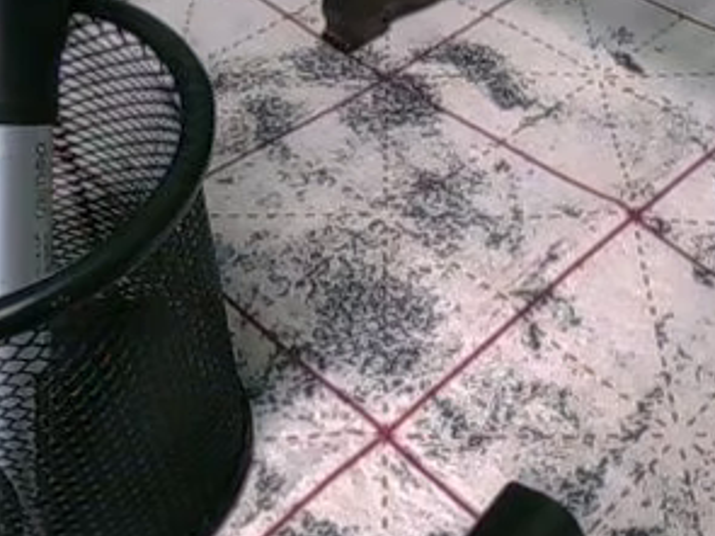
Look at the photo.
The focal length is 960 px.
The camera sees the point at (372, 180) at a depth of 28.8 centimeters.
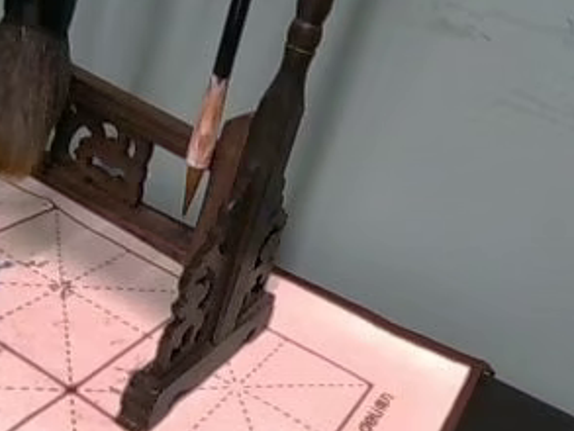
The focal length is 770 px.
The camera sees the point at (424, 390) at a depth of 38.9 centimeters.
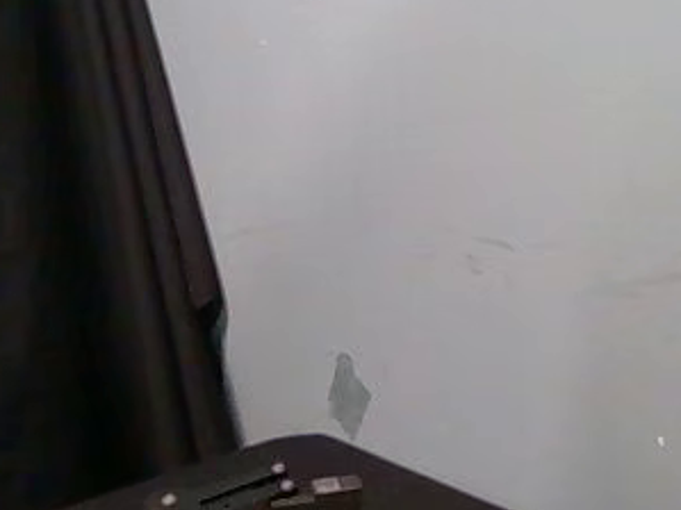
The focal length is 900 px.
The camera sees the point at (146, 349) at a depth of 93.0 centimeters.
